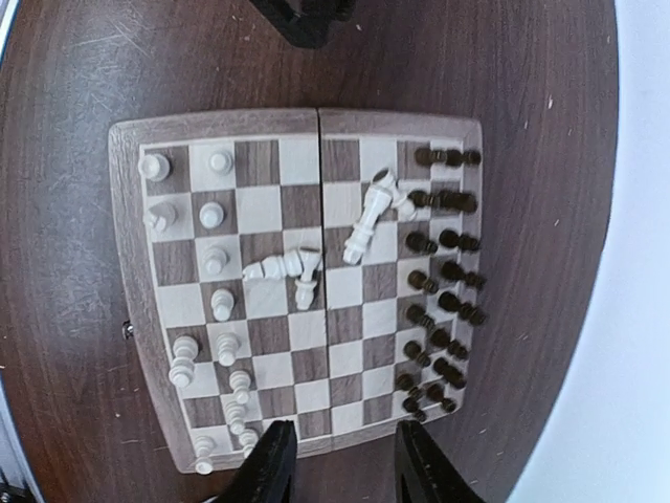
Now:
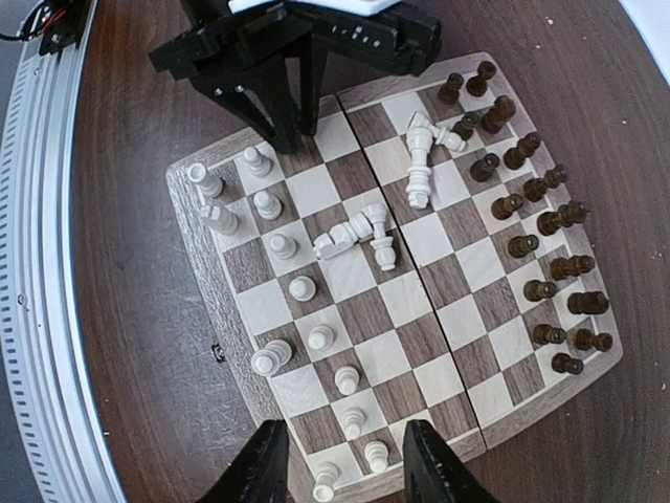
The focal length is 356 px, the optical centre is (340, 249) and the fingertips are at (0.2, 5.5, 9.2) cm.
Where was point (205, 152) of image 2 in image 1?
[160, 123]
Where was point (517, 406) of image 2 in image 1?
[365, 426]
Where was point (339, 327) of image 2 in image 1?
[244, 339]
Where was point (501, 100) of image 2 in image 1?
[468, 197]
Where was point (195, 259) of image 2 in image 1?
[121, 235]
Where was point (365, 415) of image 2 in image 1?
[247, 409]
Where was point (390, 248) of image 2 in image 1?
[311, 292]
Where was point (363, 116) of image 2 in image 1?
[336, 149]
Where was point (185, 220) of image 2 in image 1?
[120, 194]
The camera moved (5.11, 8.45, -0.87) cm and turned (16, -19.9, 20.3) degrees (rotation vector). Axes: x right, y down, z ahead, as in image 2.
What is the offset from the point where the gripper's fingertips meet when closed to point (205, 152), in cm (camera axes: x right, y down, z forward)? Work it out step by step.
Same point in image 1: (160, 123)
Lens distortion: noticeable, but triangulation still works here
With the camera's turn undone = (160, 123) rotated by (-16, 19.9, -20.3) degrees = (288, 273)
Parallax in y = 273 - 152 = 121 px
Pixels from centre = 273 - 249 = 24 px
Depth = (focal length * move down - pixels from centre * move ahead) / parallax = (356 * 8.45 - 24 * (-0.87)) / 121 = (3008.2 - (-20.88)) / 121 = 3029.08 / 121 = 25.0 cm
Right of the camera ≈ -10.2 cm
Down from the camera ≈ -7.3 cm
Offset = (right, down, depth) - fingertips = (-10.2, -7.3, 25.0) - (0.2, 5.5, 9.2) = (-10.4, -12.8, 15.8) cm
If I closed now, would that point be between the fingertips? no
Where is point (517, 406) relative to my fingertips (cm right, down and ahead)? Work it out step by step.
Same point in image 1: (365, 426)
Lens distortion: noticeable, but triangulation still works here
With the camera's turn undone = (365, 426) rotated by (-16, 19.9, -20.3) degrees = (627, 557)
Parallax in y = 557 - 406 = 151 px
Pixels from centre = 557 - 249 = 308 px
Depth = (focal length * move down - pixels from centre * move ahead) / parallax = (356 * 8.45 - 308 * (-0.87)) / 151 = (3008.2 - (-267.96)) / 151 = 3276.16 / 151 = 21.7 cm
Right of the camera ≈ 12.8 cm
Down from the camera ≈ 11.3 cm
Offset = (right, down, depth) - fingertips = (12.8, 11.3, 21.7) - (0.2, 5.5, 9.2) = (12.6, 5.8, 12.5) cm
If I closed now, would that point be between the fingertips? no
